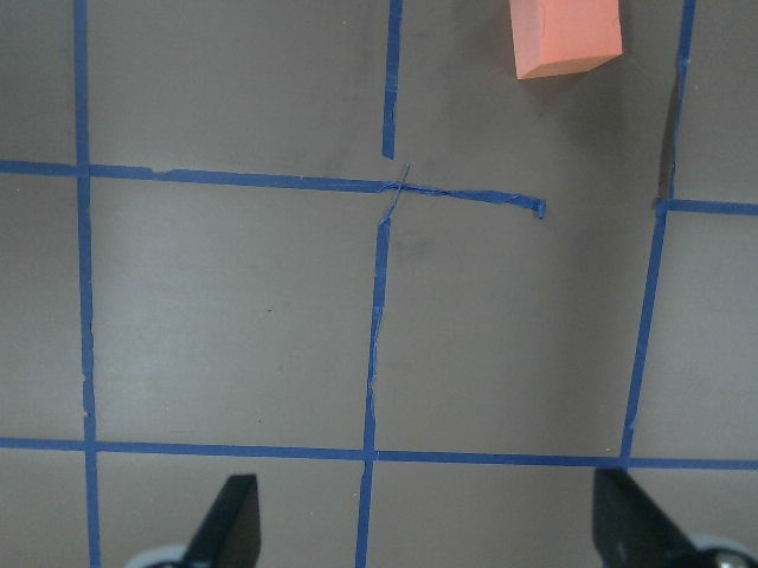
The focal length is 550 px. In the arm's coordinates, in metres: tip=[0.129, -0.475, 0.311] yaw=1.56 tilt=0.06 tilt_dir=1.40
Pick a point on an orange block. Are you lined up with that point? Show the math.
Orange block: pixel (561, 36)
Going straight down, the gripper lands at: (377, 311)
Gap right in the picture ~ 0.132 m
Gap up in the picture ~ 0.205 m
Picture right, in the arm's axes = (cos(yaw), sin(yaw)) = (cos(1.56), sin(1.56)) = (0.011, 1.000)
Picture up, in the arm's axes = (-sin(yaw), cos(yaw)) = (-1.000, 0.011)
Move = gap right * picture right + gap up * picture up = 0.132 * (0.011, 1.000) + 0.205 * (-1.000, 0.011) = (-0.204, 0.134) m
New position = tip + move = (0.129, -0.475) + (-0.204, 0.134) = (-0.075, -0.341) m
Length of the move = sqrt((-0.204)**2 + 0.134**2) = 0.244 m
Lined up (within 0.02 m)? 0.244 >= 0.02, so no
